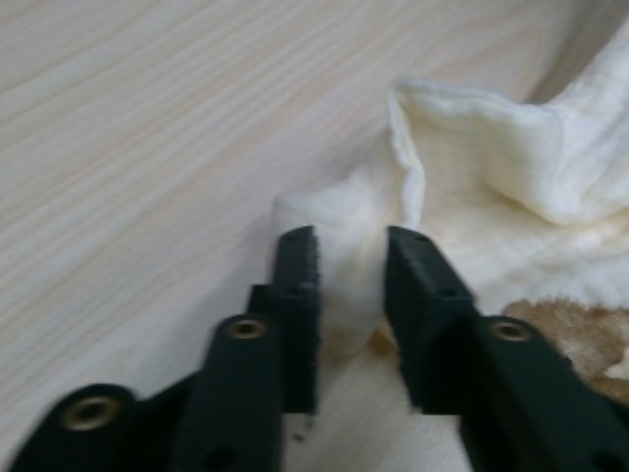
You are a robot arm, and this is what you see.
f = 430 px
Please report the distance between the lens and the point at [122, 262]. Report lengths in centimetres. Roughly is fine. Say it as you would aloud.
Thirteen centimetres
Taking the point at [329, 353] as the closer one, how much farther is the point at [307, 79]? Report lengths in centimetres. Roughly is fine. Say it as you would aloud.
Six centimetres
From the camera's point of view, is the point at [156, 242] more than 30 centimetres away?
No
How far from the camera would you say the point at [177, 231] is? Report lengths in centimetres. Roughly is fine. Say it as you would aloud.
Fourteen centimetres
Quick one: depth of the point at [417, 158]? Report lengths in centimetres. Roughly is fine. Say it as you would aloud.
Twelve centimetres
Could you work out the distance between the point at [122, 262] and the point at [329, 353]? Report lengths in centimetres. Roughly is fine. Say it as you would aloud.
Seven centimetres
